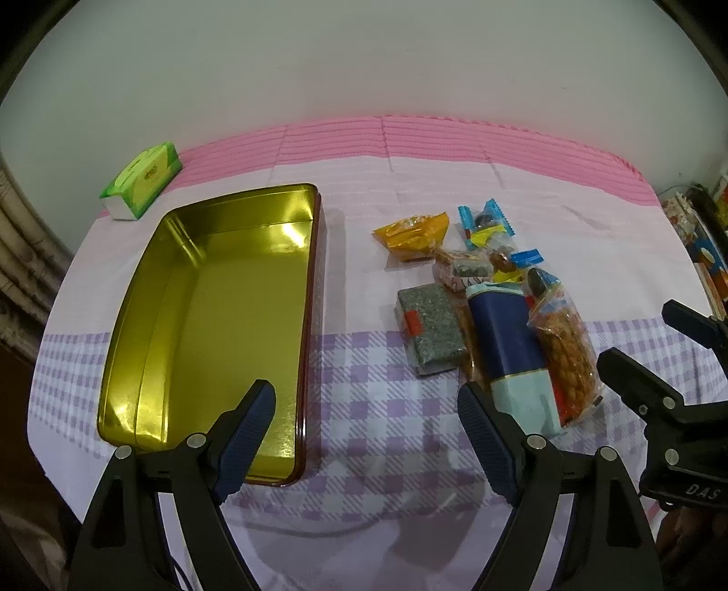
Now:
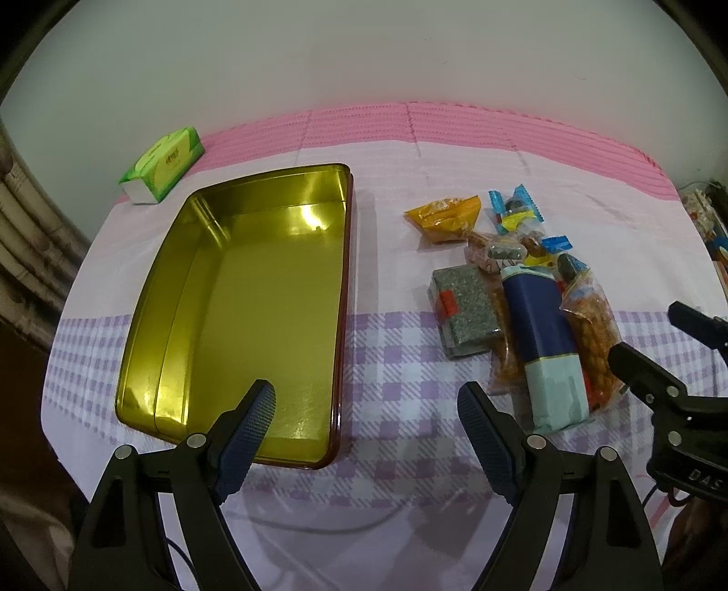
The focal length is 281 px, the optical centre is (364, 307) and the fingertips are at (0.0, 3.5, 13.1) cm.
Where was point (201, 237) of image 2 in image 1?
[177, 255]
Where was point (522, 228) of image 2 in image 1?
[491, 243]
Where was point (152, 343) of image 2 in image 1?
[131, 360]
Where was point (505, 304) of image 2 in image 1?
[471, 322]
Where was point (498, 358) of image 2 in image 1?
[465, 375]
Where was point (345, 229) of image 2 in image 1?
[311, 249]
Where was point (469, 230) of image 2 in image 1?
[436, 248]
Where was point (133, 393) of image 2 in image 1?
[114, 411]
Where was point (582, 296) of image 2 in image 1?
[551, 311]
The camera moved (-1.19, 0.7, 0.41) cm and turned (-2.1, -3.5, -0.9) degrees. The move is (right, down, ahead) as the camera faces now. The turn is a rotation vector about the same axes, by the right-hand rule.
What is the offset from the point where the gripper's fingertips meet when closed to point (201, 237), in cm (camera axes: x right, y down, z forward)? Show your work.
Same point in image 1: (177, 255)
Lens distortion: too large to triangulate
Depth by eye ≈ 25.6 cm
Right of the camera ≈ -17.5 cm
Down from the camera ≈ -7.4 cm
Offset = (right, down, depth) - fingertips = (-17.5, -7.4, 25.6) - (0.0, 3.5, 13.1) = (-17.5, -10.9, 12.5) cm
Between the fingers? no
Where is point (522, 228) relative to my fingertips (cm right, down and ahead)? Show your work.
Same point in image 1: (491, 243)
Lens distortion: too large to triangulate
Depth by eye ≈ 21.7 cm
Right of the camera ≈ 14.1 cm
Down from the camera ≈ -7.1 cm
Offset = (right, down, depth) - fingertips = (14.1, -7.1, 21.7) - (0.0, 3.5, 13.1) = (14.1, -10.6, 8.6) cm
Between the fingers? no
